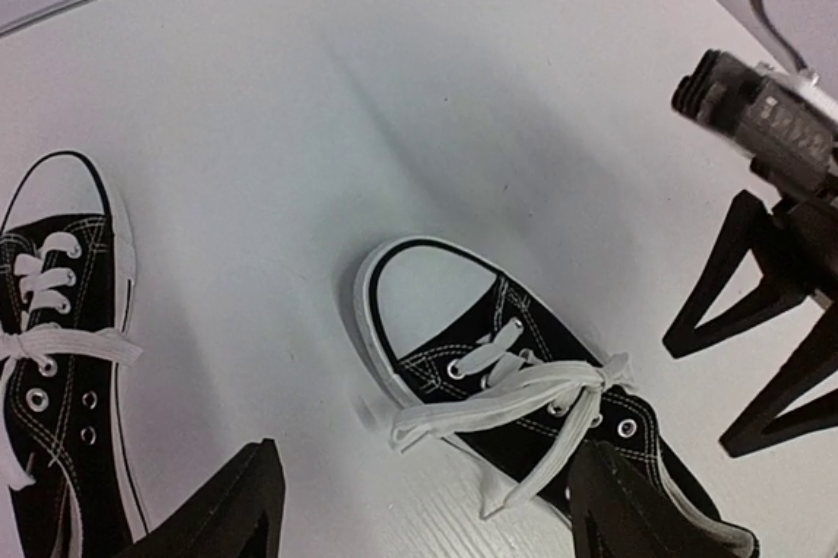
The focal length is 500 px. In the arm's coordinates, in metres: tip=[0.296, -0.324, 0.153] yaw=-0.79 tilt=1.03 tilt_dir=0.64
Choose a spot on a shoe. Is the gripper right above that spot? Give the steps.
Shoe: pixel (486, 373)
Where the gripper would land: (365, 483)
Offset right in the picture ~ 0.048 m
Offset up in the picture ~ 0.050 m
Picture right, in the arm's axes = (cos(yaw), sin(yaw)) = (cos(-0.79), sin(-0.79)) = (0.704, -0.710)
Picture up, in the arm's axes = (-sin(yaw), cos(yaw)) = (0.710, 0.704)
Move = offset right * picture right + offset up * picture up = 0.048 * (0.704, -0.710) + 0.050 * (0.710, 0.704) = (0.069, 0.001) m
Target = tip + move = (0.296, -0.324) + (0.069, 0.001) = (0.365, -0.323) m
Length of the move = sqrt(0.069**2 + 0.001**2) = 0.069 m
Lined up (within 0.02 m)? 0.069 >= 0.02, so no
